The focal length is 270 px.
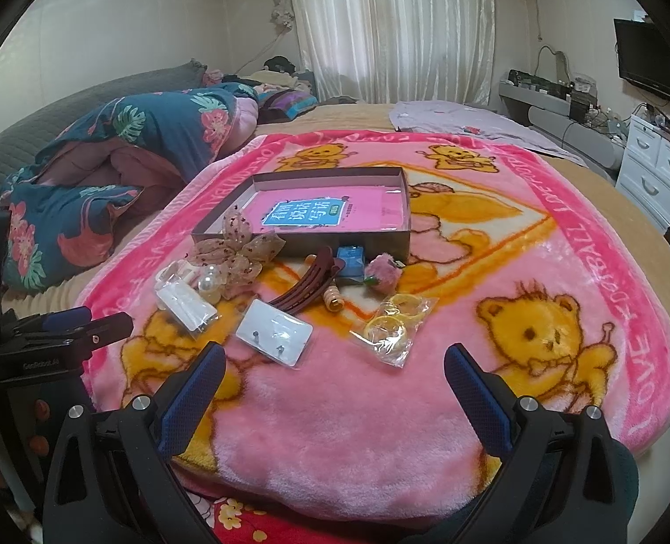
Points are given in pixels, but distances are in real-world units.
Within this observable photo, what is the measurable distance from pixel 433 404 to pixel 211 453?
189mm

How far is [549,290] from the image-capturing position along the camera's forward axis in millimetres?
247

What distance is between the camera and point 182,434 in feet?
0.212

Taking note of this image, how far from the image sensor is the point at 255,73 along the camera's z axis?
1.960 meters

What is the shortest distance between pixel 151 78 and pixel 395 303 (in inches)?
81.36

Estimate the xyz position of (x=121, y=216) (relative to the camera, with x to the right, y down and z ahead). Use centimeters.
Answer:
(-57.3, -15.0, 54.9)

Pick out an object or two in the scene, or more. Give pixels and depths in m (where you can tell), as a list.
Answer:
- shallow brown box [381, 241]: 0.306 m
- sheer flower bow [238, 252]: 0.306 m
- lilac cloth [460, 118]
- folded floral quilt [117, 166]: 0.519 m
- pink bear blanket [337, 400]: 0.196 m
- maroon hair clip [308, 283]: 0.273 m

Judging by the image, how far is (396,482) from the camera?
147mm

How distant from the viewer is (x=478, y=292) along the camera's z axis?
0.264 metres

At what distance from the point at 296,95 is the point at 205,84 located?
973 mm

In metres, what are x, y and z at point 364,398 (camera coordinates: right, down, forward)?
(0.023, 0.099, 0.194)

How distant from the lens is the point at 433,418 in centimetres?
17.6

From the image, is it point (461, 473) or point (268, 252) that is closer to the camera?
point (461, 473)

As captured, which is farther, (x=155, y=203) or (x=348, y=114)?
(x=348, y=114)

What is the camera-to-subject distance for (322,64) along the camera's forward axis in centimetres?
218.3

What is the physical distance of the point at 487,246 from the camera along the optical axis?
1.060 feet

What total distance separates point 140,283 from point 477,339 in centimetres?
45.1

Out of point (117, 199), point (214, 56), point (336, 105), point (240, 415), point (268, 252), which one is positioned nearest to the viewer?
point (240, 415)
